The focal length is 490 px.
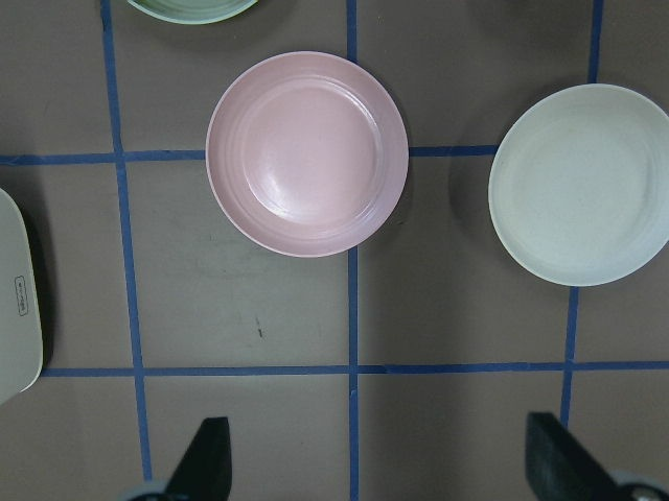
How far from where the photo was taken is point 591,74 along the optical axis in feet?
1.594

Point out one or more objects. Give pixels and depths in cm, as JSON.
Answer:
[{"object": "pale pink plate", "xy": [305, 153], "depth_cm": 50.5}]

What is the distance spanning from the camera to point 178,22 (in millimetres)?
459

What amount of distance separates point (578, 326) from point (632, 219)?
128mm

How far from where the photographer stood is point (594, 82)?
1.602 ft

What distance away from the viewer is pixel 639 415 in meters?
0.566

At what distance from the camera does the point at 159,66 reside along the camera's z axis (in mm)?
488

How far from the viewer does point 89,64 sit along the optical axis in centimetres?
48.8

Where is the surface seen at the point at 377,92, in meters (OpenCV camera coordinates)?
(0.035, -0.157, 0.490)

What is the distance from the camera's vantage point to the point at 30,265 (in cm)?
52.2

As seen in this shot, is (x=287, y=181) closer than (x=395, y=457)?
Yes

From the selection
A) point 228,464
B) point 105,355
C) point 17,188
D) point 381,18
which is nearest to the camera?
point 228,464

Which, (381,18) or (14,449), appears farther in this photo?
(14,449)

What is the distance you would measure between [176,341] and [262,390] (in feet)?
0.371

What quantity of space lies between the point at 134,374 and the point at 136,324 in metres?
0.061

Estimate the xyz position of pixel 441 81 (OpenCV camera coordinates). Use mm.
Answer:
(99, -168, 490)

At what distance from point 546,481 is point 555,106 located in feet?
1.429

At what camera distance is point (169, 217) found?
0.523m
